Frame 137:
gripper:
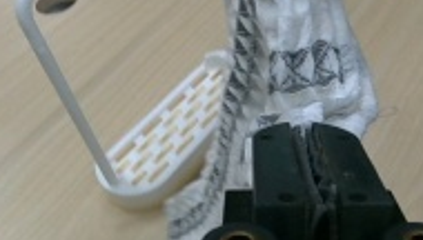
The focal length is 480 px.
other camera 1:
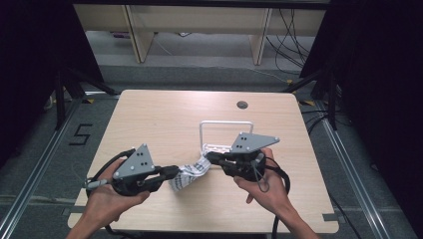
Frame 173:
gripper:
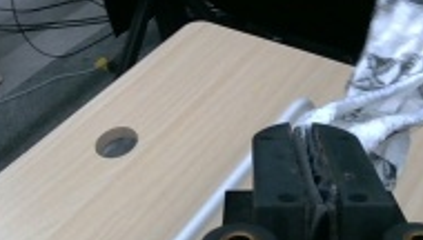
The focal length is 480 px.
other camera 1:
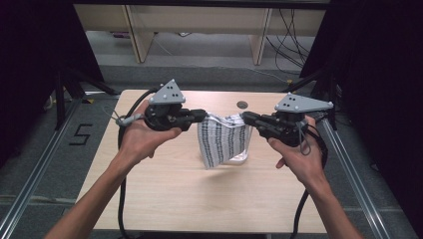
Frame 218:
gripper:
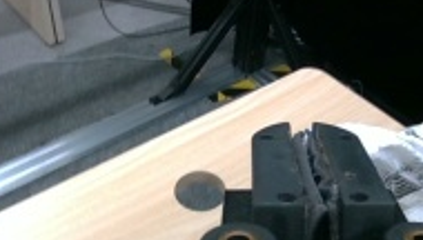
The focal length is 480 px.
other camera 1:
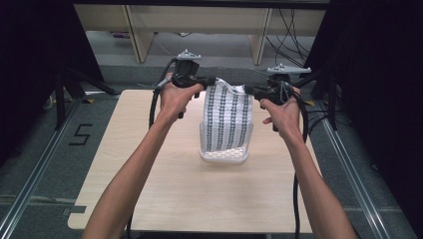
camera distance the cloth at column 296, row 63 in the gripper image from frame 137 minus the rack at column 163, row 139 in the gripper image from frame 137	-25.2 cm
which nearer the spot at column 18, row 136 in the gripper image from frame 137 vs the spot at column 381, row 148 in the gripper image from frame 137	the spot at column 381, row 148 in the gripper image from frame 137
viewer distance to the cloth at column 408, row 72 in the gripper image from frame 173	14.7 cm
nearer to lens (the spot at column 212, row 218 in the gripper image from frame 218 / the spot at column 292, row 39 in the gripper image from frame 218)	the spot at column 212, row 218 in the gripper image from frame 218
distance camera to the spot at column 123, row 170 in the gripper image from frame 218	47.9 cm
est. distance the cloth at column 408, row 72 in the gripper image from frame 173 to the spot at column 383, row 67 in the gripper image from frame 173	0.8 cm
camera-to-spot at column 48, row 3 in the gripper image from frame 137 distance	57.9 cm
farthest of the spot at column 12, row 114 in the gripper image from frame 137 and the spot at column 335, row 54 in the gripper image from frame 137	the spot at column 12, row 114 in the gripper image from frame 137
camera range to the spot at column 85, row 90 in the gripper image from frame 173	167.6 cm
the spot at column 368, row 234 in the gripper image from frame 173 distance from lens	7.5 cm
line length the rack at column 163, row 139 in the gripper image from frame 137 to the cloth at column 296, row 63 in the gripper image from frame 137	26.2 cm
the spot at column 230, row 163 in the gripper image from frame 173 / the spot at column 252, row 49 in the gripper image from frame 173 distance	20.1 cm
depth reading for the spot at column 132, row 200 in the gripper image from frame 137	36.1 cm
